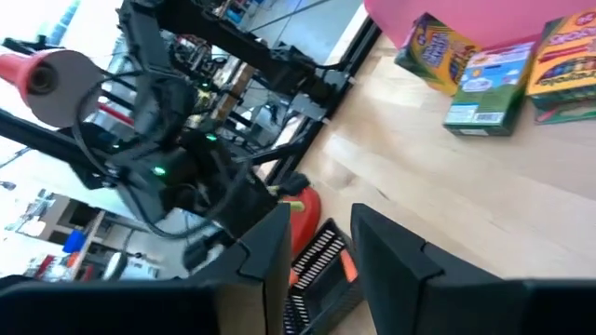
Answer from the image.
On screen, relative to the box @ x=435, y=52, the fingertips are lower.
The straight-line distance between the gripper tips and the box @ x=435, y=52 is 14.6 in.
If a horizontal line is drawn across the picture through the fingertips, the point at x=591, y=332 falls below it.
